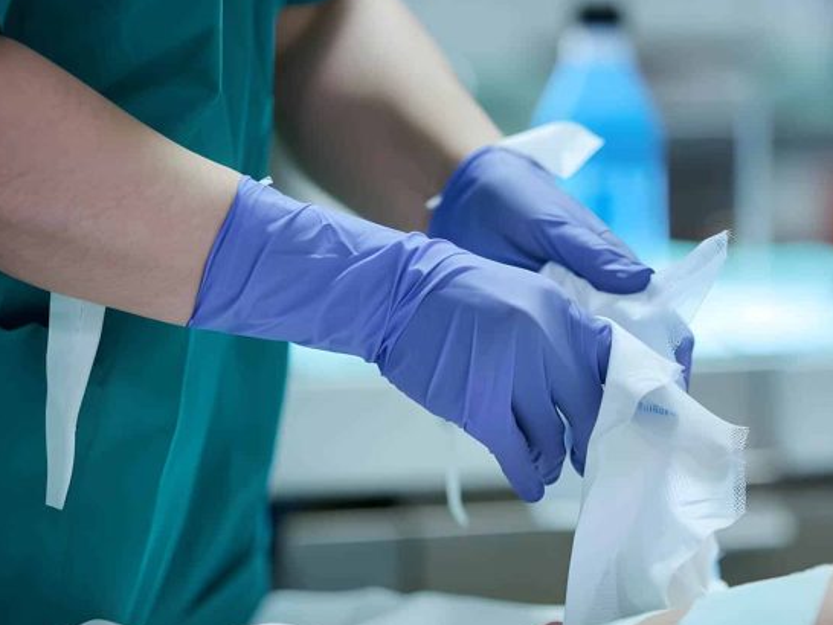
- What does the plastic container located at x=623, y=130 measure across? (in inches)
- 4 inches
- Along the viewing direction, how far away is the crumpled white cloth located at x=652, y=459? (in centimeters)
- 87 centimeters
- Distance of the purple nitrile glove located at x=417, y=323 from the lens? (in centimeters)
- 88 centimeters
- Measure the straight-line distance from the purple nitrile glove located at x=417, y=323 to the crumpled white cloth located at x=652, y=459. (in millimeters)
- 122 millimeters
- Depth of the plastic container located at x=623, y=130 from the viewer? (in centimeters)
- 154 centimeters
